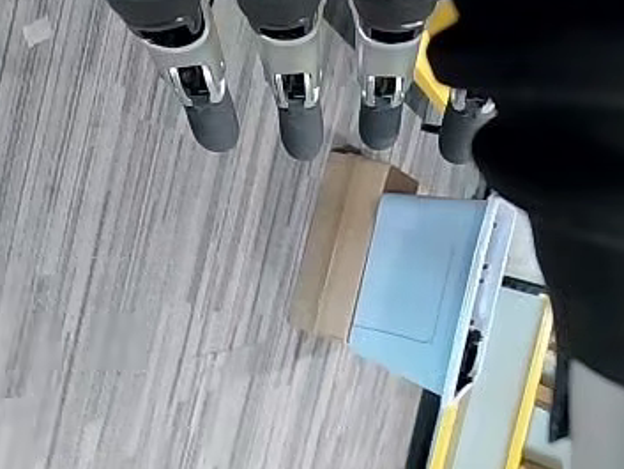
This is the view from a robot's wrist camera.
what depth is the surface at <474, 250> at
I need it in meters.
~1.030 m
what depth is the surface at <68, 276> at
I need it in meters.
~0.723 m
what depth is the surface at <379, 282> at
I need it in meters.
~1.125 m
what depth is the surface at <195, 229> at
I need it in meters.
~0.898 m
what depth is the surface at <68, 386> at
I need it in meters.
~0.763 m
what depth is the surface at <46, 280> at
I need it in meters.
~0.698 m
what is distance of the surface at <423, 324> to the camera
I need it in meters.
~1.065 m
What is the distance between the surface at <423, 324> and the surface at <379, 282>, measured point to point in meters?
~0.127 m
